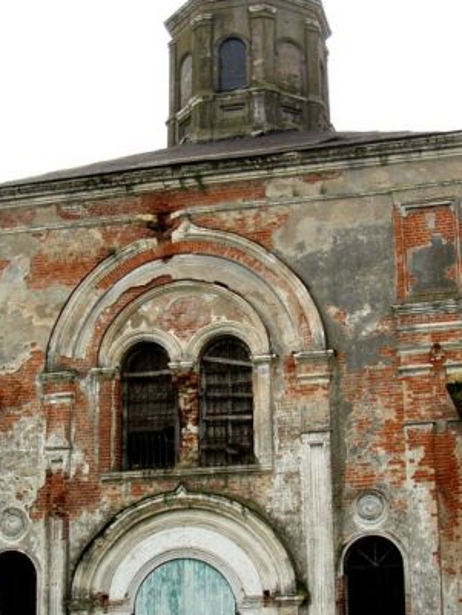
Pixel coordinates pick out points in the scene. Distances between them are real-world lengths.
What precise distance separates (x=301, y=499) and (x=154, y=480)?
6.53 feet

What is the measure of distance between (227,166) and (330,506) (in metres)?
4.84

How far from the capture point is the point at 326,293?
1682cm

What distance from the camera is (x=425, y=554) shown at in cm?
1542

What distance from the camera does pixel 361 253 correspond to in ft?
55.2

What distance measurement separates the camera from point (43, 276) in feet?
59.3

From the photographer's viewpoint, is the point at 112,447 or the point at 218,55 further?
the point at 218,55

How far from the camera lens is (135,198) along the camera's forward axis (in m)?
18.0

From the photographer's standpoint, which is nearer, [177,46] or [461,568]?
[461,568]

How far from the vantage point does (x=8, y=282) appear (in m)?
18.2

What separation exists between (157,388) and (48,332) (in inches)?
69.4

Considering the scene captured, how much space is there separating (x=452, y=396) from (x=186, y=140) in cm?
843

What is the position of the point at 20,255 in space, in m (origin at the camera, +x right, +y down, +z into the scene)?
(-2.99, -0.74, 18.27)

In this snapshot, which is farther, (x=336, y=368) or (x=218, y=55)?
(x=218, y=55)

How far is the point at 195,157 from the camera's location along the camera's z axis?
18.2 m

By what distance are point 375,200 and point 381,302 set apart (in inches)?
55.7

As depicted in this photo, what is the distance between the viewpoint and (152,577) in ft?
54.1

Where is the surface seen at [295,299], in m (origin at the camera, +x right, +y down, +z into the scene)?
(0.84, -0.10, 16.87)

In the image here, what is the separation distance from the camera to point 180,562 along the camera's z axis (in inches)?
648

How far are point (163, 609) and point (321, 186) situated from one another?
5.91 metres

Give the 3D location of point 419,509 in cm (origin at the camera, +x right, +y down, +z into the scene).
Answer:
(228, 245, 1561)
